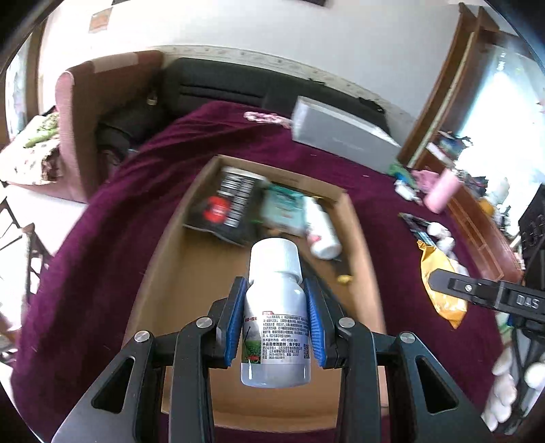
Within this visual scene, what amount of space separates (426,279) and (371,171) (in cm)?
32.5

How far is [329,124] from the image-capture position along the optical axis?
1.403 feet

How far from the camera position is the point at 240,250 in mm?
213

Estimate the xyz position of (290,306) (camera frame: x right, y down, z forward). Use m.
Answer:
(0.008, 0.035, 0.093)

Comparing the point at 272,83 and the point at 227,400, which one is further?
the point at 272,83

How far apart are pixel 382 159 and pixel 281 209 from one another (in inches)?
15.78

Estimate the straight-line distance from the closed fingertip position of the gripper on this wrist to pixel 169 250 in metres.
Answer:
0.096

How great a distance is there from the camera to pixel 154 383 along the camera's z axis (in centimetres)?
5.3

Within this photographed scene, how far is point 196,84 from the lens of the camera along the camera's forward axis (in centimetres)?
109.0

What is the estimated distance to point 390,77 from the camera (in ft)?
3.836

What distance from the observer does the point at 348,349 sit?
0.066 meters

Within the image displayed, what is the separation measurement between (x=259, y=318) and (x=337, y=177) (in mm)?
378

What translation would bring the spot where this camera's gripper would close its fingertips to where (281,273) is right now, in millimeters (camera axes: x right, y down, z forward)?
(4, -12, -23)

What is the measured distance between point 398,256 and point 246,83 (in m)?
1.381

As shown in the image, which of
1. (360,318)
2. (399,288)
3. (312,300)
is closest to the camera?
(312,300)

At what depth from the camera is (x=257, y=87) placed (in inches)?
45.50

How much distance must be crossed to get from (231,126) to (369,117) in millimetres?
1345

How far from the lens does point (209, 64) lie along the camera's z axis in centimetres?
106.0

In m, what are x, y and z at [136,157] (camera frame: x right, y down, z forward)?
(-0.208, -0.111, 0.254)

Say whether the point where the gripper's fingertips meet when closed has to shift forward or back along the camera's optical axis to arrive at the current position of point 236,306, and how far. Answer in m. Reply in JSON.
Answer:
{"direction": "back", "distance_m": 0.036}

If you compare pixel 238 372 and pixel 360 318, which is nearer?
pixel 238 372

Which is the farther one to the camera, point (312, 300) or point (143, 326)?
point (143, 326)

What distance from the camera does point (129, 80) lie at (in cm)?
80.2

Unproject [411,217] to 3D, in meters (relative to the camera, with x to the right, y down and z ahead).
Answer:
(0.296, -0.029, 0.377)

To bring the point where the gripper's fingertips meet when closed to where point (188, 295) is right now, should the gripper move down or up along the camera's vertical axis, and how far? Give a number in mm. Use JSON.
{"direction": "down", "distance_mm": 21}

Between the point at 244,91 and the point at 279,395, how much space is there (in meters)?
1.487

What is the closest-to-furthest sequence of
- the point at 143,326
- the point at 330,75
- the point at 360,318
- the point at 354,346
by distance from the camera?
the point at 354,346, the point at 143,326, the point at 360,318, the point at 330,75
